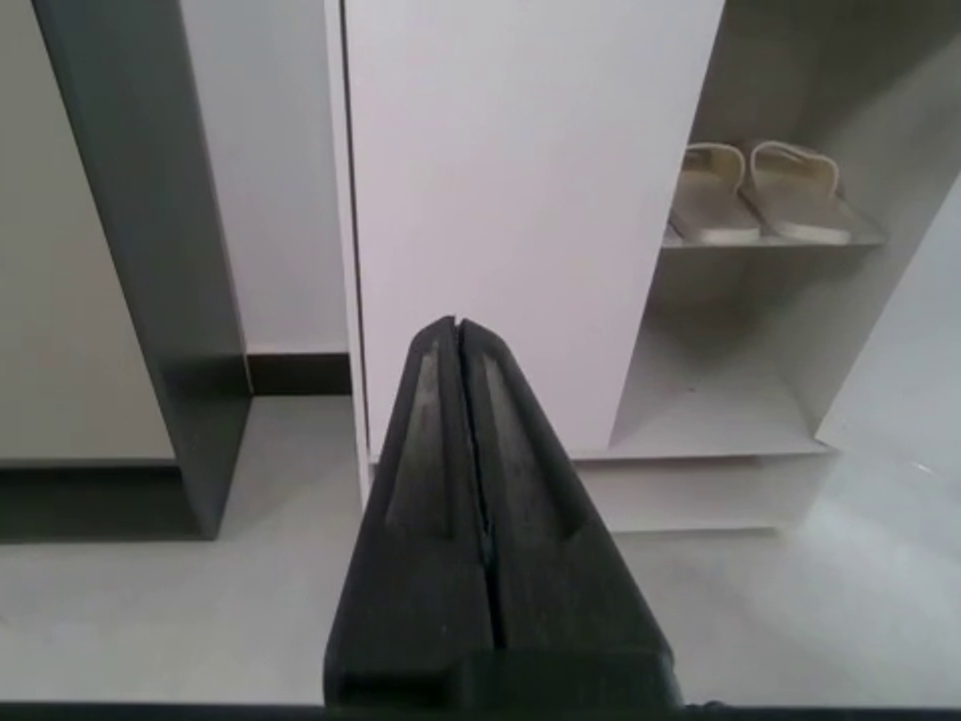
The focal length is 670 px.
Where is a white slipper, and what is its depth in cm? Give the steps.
Location: (791, 183)
Opposite edges: (745, 187), (835, 196)
Span in pixels = √((835 − 745)² + (196 − 187)²) = 90 px
Real span ≈ 8.2 cm
Depth = focal length × real span ÷ span in pixels = 670 × 8.2 ÷ 90 = 61.0 cm
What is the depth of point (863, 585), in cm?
70.8
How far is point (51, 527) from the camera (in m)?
0.747
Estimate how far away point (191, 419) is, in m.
0.675
